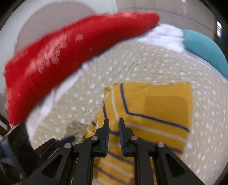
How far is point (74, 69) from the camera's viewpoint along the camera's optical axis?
0.36 metres

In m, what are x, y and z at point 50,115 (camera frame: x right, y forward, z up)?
(-0.236, 0.265, -0.065)

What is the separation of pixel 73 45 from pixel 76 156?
37.5cm

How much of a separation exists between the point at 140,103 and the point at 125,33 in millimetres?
431

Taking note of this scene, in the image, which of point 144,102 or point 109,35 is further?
point 109,35

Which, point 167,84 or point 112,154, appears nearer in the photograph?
point 112,154

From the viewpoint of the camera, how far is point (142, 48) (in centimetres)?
34.1

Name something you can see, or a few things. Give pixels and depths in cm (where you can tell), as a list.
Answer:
- garment (149, 110): 15.2 cm
- beige bedspread (142, 59): 30.9 cm
- white sheet (166, 35): 45.6 cm
- teal pillow (206, 48)
- red pillow (64, 54): 28.5 cm

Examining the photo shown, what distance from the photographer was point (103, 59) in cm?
35.7

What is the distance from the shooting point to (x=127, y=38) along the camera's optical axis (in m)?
0.42

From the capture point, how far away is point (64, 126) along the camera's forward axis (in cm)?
23.1

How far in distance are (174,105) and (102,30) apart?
0.41 metres

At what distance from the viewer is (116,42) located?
0.40 m

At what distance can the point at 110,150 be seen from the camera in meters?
0.14

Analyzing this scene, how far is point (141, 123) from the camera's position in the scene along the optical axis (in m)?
0.14

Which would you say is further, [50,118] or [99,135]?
[50,118]

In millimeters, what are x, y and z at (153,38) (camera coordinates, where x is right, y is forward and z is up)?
(274, 444, 402)

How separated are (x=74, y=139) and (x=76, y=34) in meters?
0.41
